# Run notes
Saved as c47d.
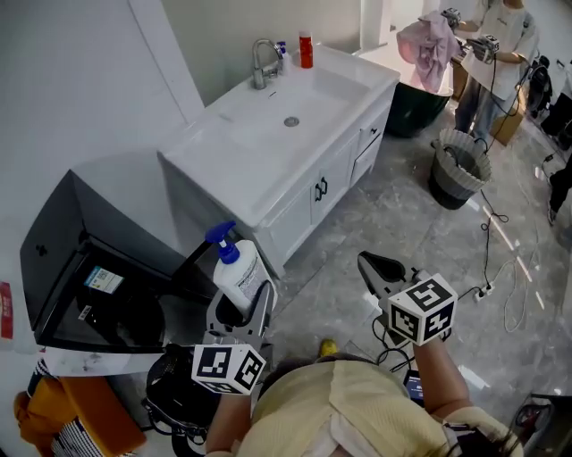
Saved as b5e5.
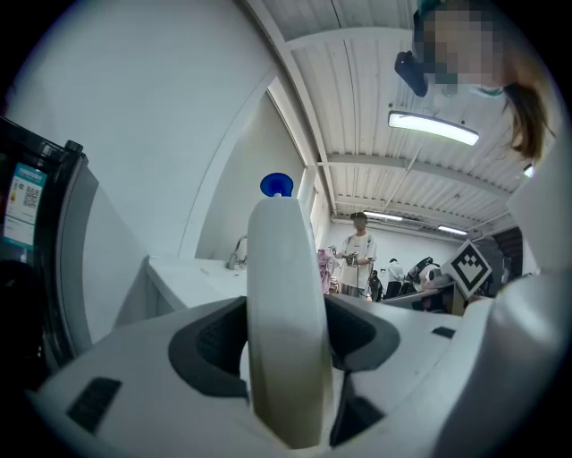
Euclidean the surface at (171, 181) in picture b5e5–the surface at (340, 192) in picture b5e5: 370.0 cm.
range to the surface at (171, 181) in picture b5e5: 48.3 cm.
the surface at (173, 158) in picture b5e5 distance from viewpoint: 46.2 cm.
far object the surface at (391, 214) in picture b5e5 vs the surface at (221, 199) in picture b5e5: The surface at (391, 214) in picture b5e5.
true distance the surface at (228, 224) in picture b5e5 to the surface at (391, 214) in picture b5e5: 419.9 cm.
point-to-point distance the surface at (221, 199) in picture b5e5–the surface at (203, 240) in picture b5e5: 31.5 cm.
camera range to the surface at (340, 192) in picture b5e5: 347.5 cm.
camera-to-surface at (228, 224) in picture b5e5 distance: 104.1 cm.
